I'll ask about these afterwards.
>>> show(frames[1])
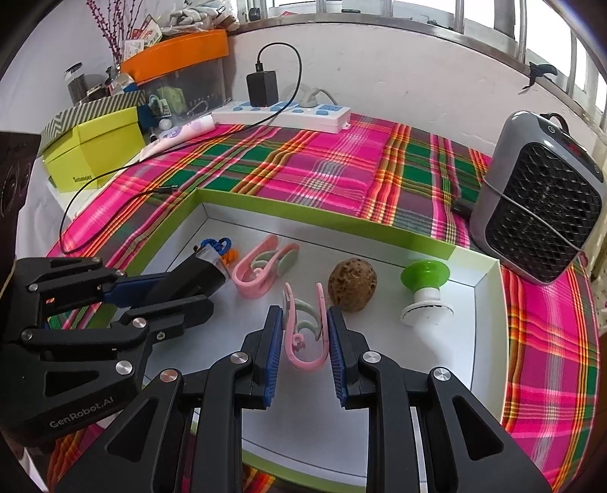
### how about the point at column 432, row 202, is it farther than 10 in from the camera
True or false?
False

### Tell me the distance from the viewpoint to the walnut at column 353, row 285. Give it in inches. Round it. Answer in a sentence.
It's 5 in away.

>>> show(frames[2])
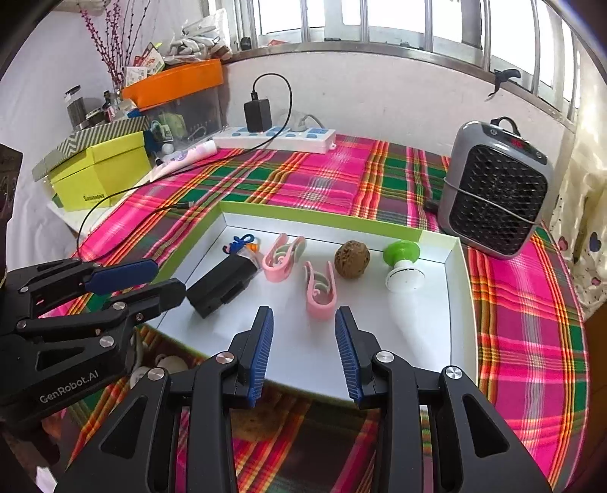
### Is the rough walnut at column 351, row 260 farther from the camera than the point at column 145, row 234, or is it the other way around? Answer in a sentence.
That's the point at column 145, row 234.

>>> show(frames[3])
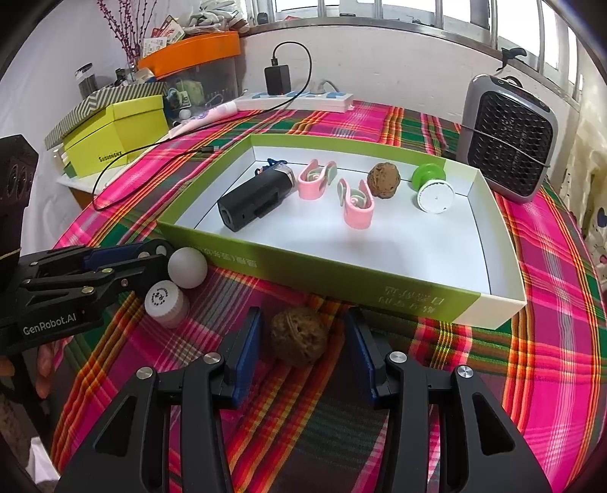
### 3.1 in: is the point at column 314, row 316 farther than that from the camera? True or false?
True

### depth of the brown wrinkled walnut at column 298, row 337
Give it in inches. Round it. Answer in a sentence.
That's 4 in.

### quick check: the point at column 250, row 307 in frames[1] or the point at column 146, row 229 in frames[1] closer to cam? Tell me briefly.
the point at column 250, row 307 in frames[1]

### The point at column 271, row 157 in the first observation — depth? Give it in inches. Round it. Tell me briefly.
Maybe 10 in.

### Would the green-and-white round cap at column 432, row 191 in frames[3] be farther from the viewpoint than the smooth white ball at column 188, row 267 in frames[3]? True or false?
True

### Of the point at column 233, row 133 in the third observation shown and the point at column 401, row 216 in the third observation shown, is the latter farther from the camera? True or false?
False

